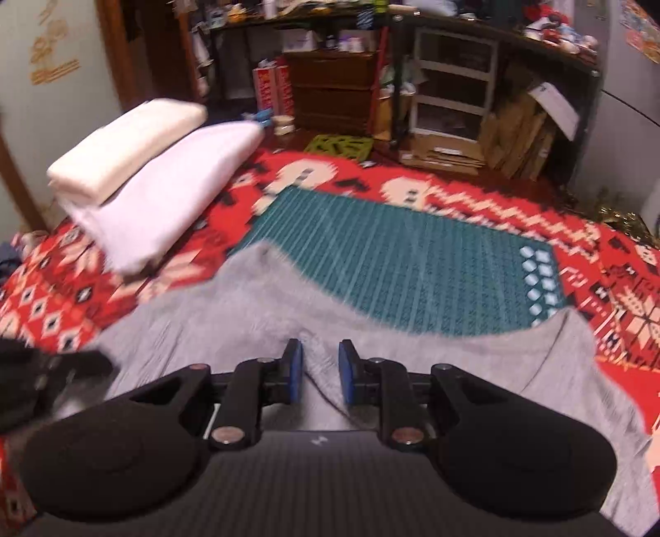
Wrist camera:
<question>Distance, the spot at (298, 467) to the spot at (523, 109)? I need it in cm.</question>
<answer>161.7 cm</answer>
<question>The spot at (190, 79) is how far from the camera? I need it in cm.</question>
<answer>147.6 cm</answer>
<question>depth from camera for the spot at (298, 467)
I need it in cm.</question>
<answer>4.6 cm</answer>
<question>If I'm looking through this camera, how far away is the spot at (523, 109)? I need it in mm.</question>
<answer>1062 mm</answer>
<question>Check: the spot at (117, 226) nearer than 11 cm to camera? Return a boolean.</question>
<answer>false</answer>
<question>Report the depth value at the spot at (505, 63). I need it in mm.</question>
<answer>1102 mm</answer>
